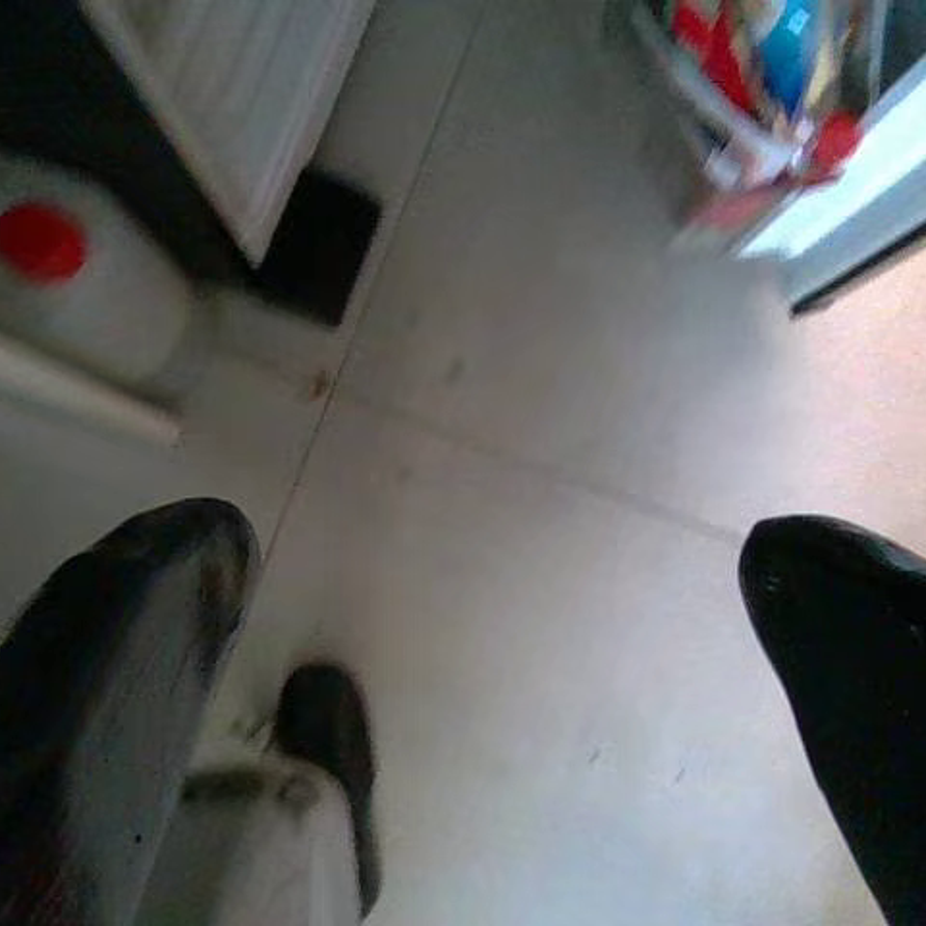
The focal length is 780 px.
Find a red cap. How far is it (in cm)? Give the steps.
Location: (45, 242)
Opposite edges: (40, 201), (40, 284)
Span in the image = 284 - 201 = 83 px
Real span: about 4.8 cm
Distance from the camera = focal length * real span / span in the image = 780 * 4.8 / 83 = 45.1 cm
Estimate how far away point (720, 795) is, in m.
0.63
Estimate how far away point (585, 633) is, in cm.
64.5
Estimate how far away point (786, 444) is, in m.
0.65
